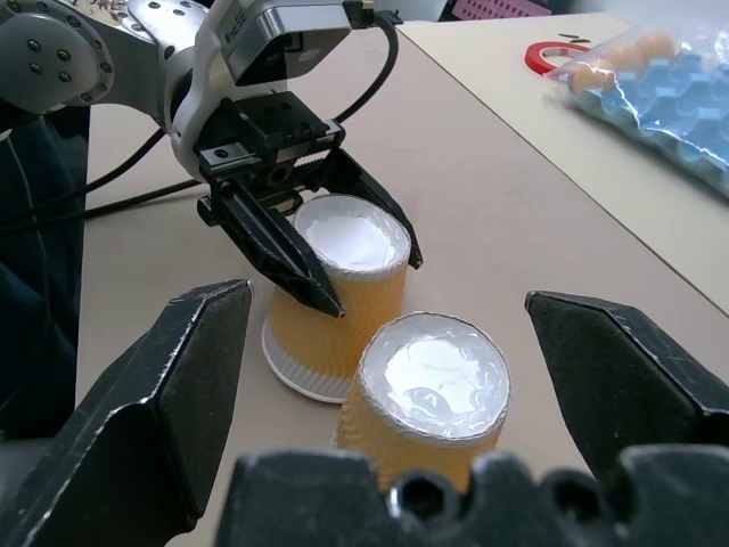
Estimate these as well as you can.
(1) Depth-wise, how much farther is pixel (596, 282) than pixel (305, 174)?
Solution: 6.9 cm
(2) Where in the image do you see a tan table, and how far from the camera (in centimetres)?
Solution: (491, 215), 35.7 cm
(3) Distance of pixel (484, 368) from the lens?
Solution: 15.8 cm
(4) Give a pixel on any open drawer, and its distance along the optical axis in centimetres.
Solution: The camera can't see the open drawer from here.
